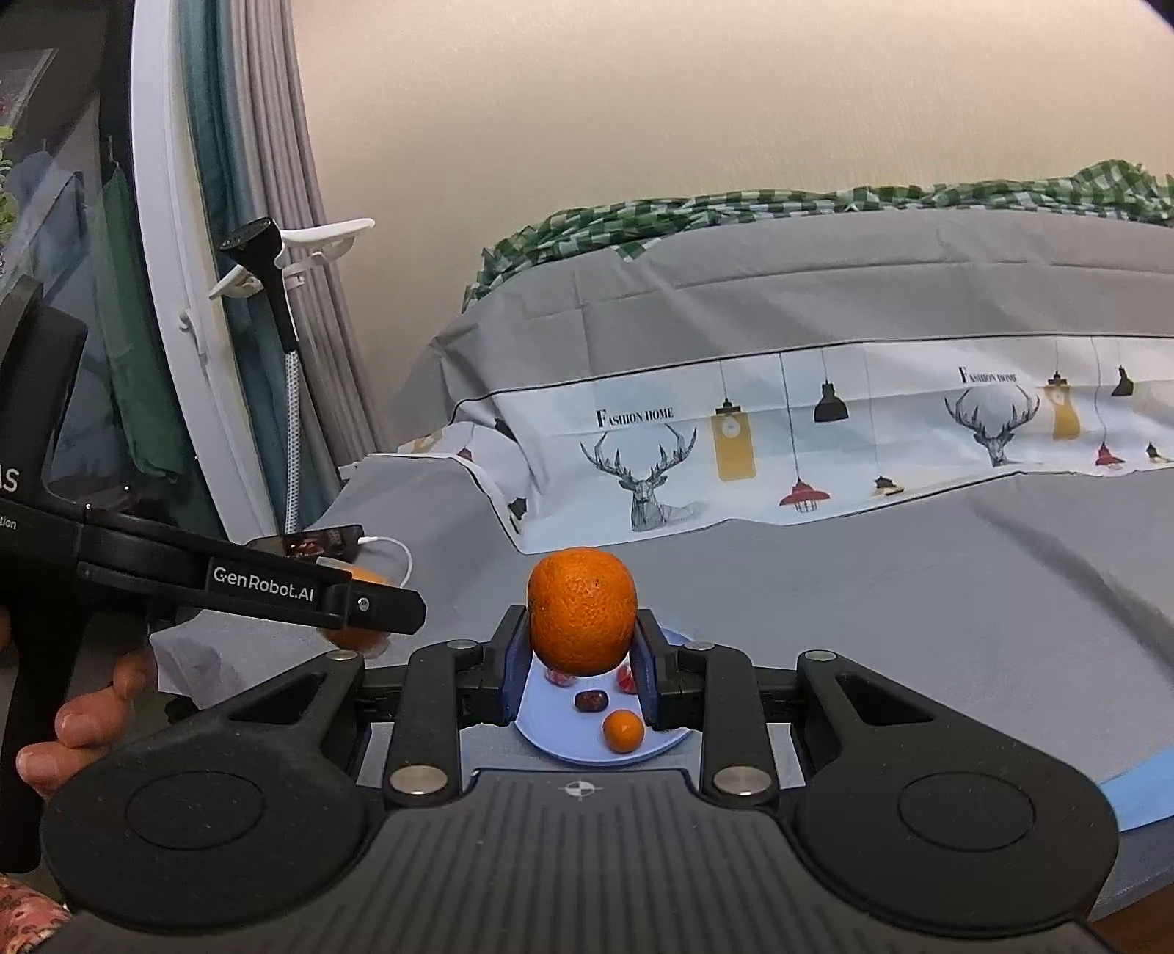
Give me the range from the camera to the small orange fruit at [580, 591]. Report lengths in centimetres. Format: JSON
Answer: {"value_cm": 12.9}
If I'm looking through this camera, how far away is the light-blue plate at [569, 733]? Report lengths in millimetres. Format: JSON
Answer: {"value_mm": 474}
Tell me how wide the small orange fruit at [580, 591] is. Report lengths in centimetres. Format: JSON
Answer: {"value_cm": 2.6}
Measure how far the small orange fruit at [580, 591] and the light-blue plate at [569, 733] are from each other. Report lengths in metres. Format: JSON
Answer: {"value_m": 0.398}
